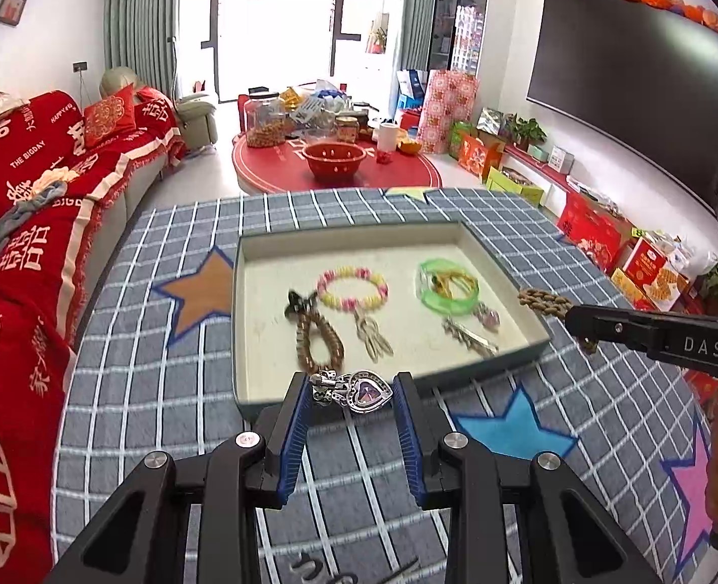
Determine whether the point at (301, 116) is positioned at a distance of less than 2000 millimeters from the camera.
yep
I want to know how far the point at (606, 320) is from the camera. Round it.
13 centimeters
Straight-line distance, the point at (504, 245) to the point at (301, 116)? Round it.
108 centimeters
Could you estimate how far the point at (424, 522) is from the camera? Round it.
17 centimeters
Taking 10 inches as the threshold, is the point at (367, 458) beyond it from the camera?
nope
